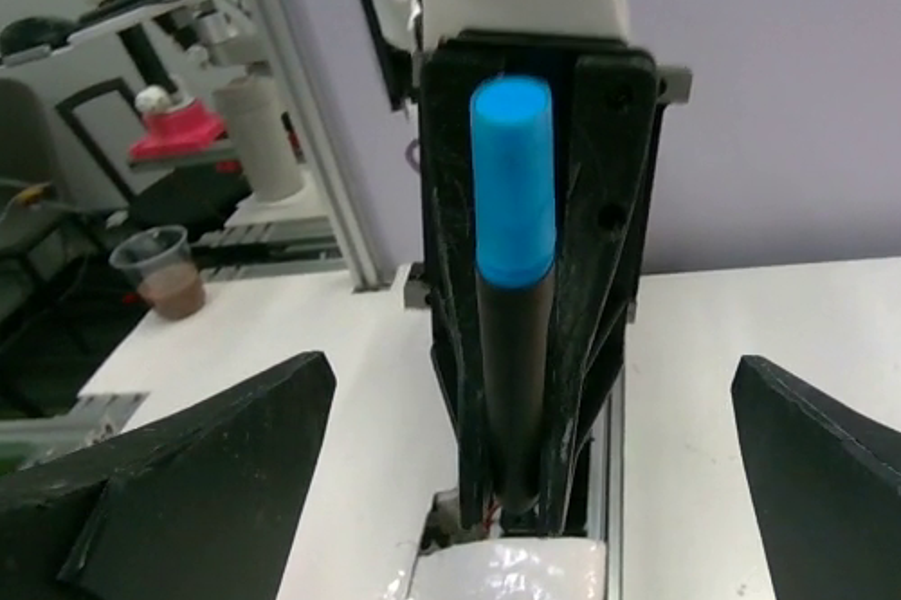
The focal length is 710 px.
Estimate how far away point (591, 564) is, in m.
0.52
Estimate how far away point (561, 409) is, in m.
0.18
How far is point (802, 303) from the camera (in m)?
0.73
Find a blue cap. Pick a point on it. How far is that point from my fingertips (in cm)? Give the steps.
Where the fingertips would meet: pixel (528, 370), depth ~ 14.9 cm
Blue cap: pixel (510, 112), depth ~ 12.6 cm
Forward = object depth - fingertip depth = 12.6 - 14.9 = -2.3 cm
Right of the fingertips ~ -0.2 cm
Down from the fingertips ~ -4.9 cm
Total distance = sqrt(forward**2 + right**2 + down**2) = sqrt((-2.3)**2 + (-0.2)**2 + (-4.9)**2) = 5.4 cm
